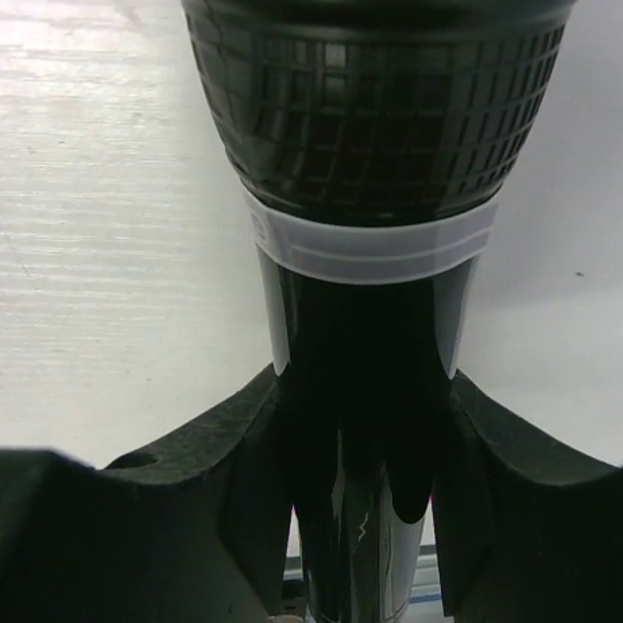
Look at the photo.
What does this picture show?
A glossy black object that looks like a microphone, with a grid-patterned head and a pale grey band, is seen close up between two dark gripper fingers over a whitish surface.
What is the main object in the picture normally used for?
It looks like a microphone, which is normally used for picking up a voice when speaking or singing.
L/R offset to the black microphone seen at (372, 111) from the tips? Measure in inches. Return JSON. Count right as positive.
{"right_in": 0.1}
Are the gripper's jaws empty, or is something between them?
The jaws are not empty; something is between them.
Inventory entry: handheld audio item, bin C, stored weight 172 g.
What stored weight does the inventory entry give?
The entry gives a stored weight of 172 g.
